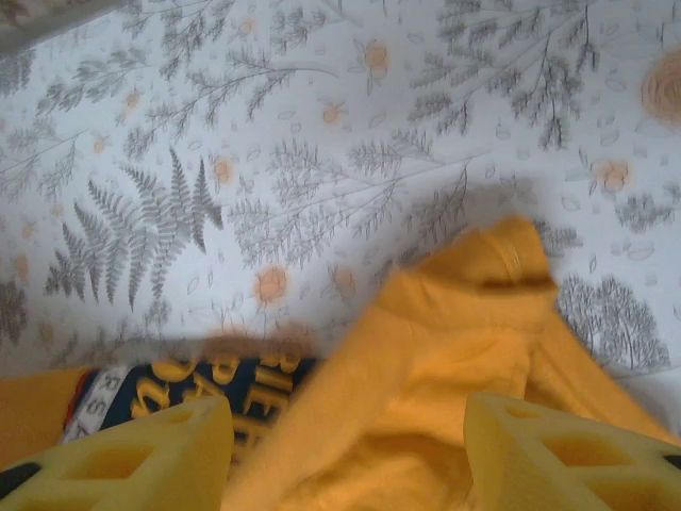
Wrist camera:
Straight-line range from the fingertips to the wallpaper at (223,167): 211 mm.
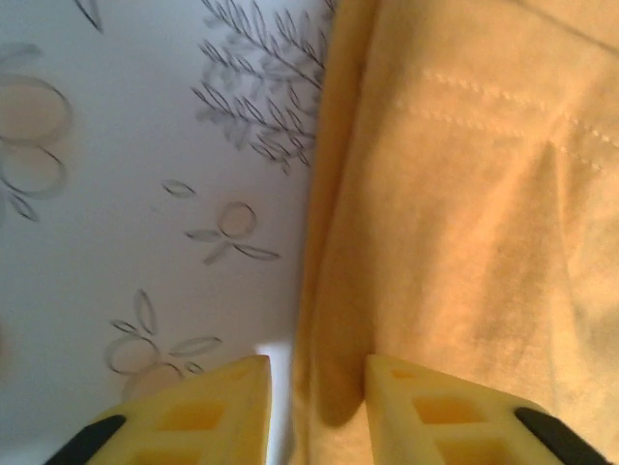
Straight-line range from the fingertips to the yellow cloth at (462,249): 50 mm.
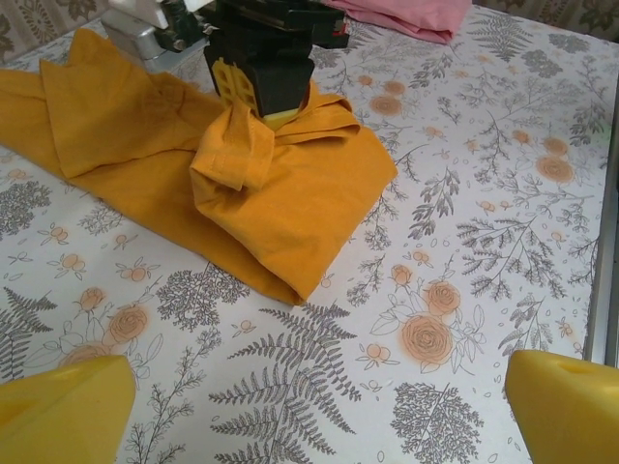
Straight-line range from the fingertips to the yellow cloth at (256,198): 193 mm.
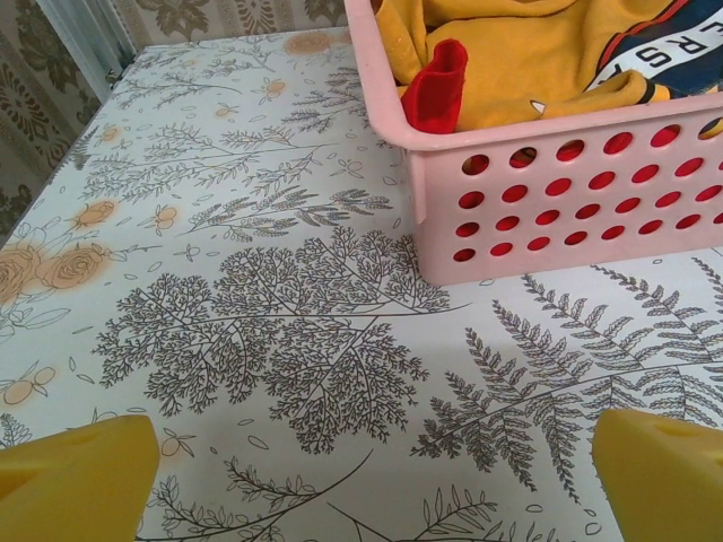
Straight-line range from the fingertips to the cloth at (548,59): 174 mm.
